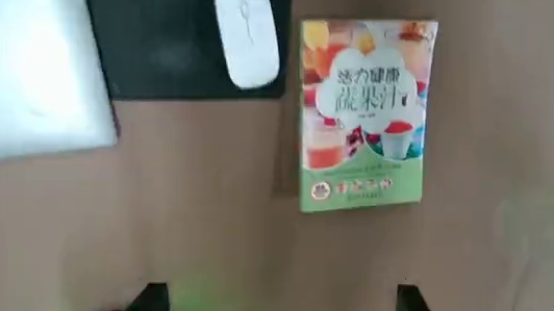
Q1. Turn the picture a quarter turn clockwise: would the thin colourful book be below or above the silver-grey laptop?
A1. below

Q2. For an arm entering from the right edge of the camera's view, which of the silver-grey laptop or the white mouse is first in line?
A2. the white mouse

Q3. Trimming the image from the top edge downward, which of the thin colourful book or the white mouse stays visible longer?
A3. the thin colourful book

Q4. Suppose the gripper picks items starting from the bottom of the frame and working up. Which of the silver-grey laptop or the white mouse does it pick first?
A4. the silver-grey laptop

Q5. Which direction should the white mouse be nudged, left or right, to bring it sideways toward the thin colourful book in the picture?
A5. right

